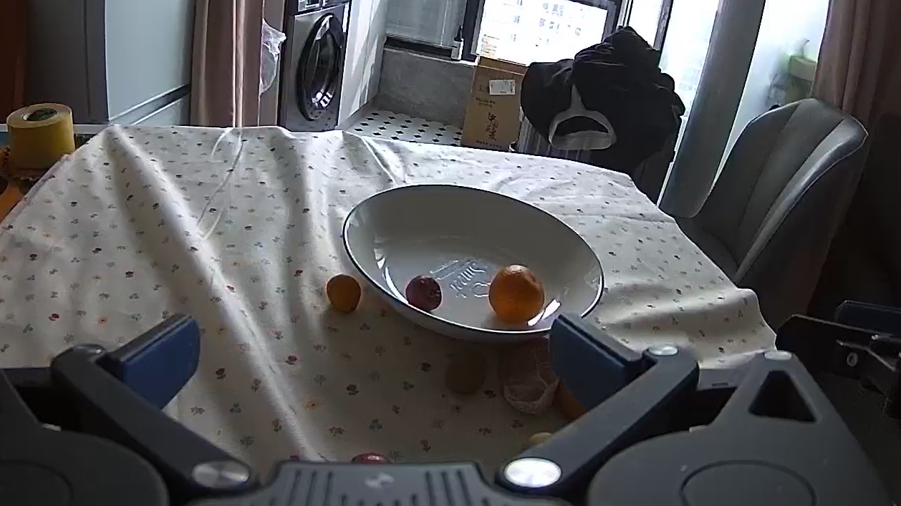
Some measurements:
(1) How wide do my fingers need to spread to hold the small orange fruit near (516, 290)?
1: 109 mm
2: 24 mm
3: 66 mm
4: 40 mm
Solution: 4
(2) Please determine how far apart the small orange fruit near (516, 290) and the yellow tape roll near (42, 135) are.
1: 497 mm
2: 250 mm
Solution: 1
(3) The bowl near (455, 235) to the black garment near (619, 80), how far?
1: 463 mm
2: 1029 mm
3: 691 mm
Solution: 2
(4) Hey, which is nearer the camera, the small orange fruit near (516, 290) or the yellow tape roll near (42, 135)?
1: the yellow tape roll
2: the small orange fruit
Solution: 2
